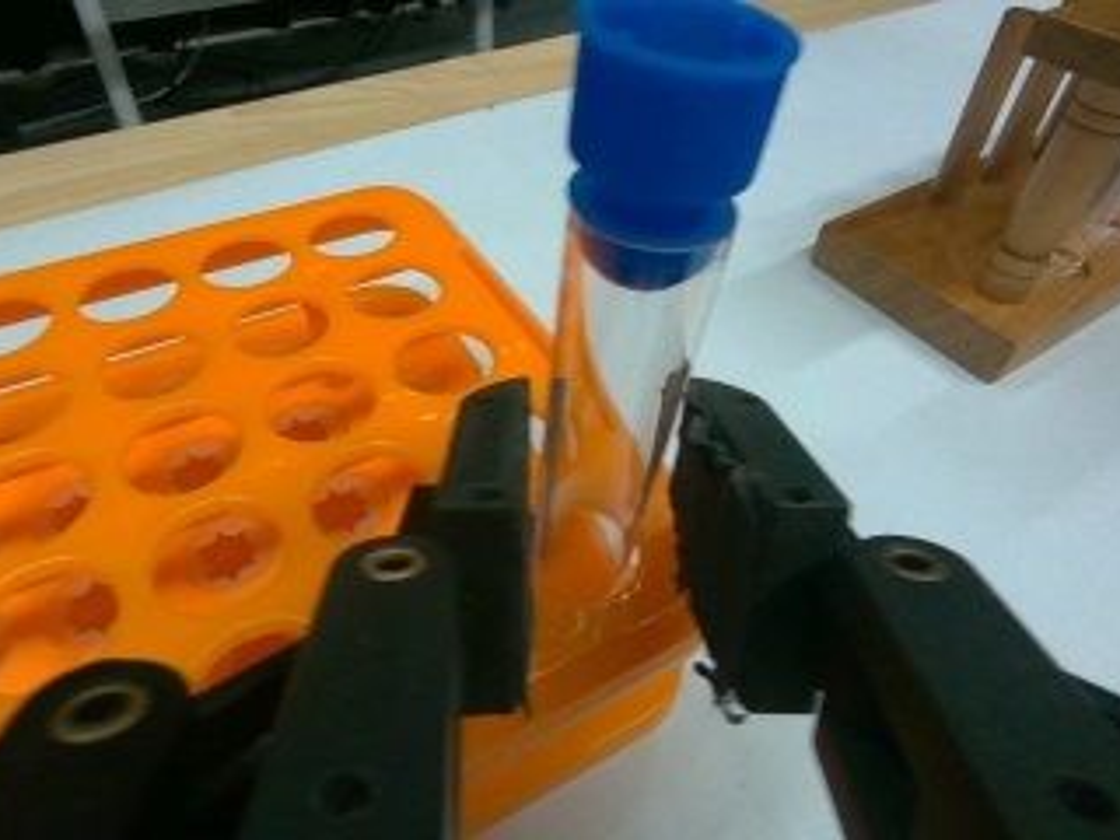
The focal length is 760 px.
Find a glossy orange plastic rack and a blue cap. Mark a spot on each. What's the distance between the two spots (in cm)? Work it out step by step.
Glossy orange plastic rack: at (110, 432), depth ≈ 12.1 cm
Blue cap: at (680, 61), depth ≈ 4.6 cm
Difference in the image plane ≈ 8.1 cm
Depth difference = 12.1 − 4.6 = 7.5 cm
Distance = √(difference in the image plane² + depth difference²) = √(8.1² + 7.5²) = 11.0 cm
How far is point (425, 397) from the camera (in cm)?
13.1
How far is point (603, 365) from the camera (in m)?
0.066
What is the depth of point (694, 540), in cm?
8.7
